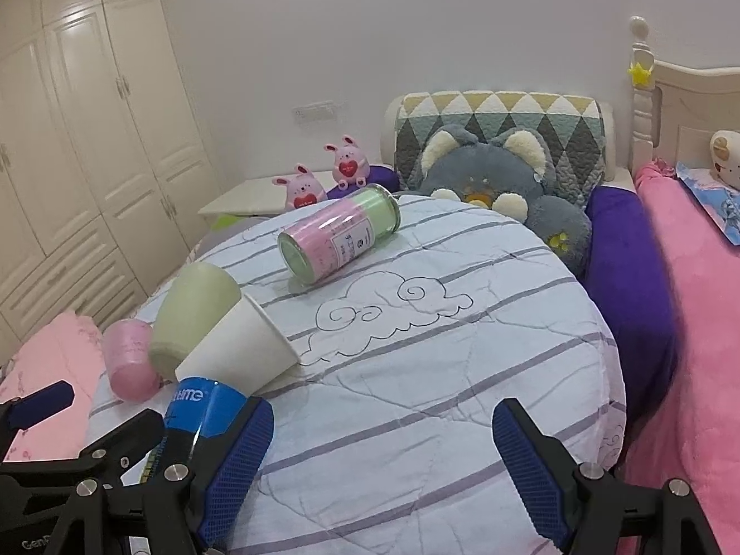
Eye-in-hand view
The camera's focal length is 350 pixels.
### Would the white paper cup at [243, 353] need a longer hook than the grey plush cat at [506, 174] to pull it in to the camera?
no

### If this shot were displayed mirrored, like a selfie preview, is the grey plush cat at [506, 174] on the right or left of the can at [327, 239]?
left

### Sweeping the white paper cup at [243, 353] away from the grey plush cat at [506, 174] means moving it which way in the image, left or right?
left

